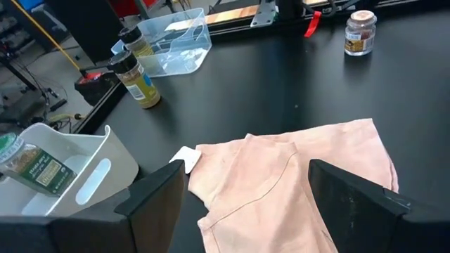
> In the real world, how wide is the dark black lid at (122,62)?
46 millimeters
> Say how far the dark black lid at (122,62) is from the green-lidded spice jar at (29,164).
199 millimeters
